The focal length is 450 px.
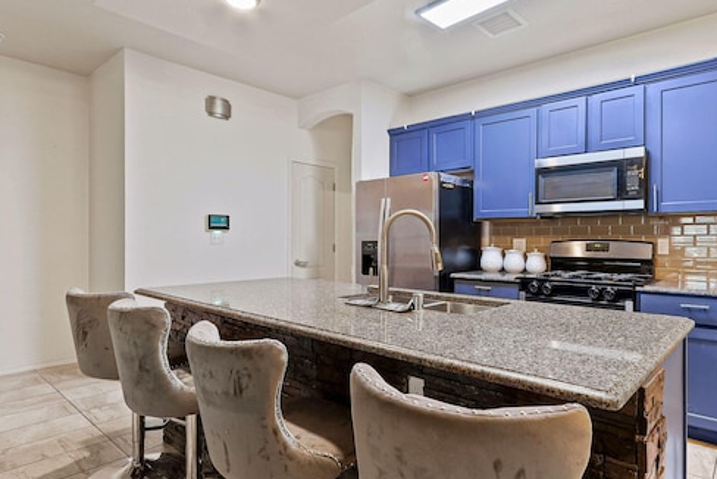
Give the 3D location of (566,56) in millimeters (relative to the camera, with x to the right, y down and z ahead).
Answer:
(1746, -1529, 3617)

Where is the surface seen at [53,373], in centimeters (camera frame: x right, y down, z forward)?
(-263, 117, 413)

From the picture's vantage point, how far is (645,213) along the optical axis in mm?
2933

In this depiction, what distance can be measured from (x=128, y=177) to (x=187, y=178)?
50 centimetres

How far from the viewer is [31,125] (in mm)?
4250

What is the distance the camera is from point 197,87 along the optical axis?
14.3 ft

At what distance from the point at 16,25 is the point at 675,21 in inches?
188

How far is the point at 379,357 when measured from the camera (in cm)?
150

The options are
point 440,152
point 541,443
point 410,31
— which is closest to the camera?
point 541,443

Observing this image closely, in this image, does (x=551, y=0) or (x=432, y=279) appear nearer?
(x=551, y=0)

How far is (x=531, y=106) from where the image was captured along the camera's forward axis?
350 cm

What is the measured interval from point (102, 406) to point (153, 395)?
6.92ft

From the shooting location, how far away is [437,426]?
704 millimetres

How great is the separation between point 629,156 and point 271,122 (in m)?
3.48

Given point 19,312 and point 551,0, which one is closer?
point 551,0

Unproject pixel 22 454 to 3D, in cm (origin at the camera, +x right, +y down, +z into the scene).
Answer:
(-184, 119, 262)

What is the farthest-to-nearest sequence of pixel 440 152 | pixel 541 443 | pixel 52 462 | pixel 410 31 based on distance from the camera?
1. pixel 440 152
2. pixel 410 31
3. pixel 52 462
4. pixel 541 443

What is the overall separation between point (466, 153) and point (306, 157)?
200 centimetres

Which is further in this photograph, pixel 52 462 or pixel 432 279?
pixel 432 279

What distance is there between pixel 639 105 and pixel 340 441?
3.01 metres

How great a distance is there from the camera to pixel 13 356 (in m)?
4.17

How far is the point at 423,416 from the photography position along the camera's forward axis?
0.72 metres

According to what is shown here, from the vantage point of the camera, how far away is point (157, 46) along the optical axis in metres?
3.83
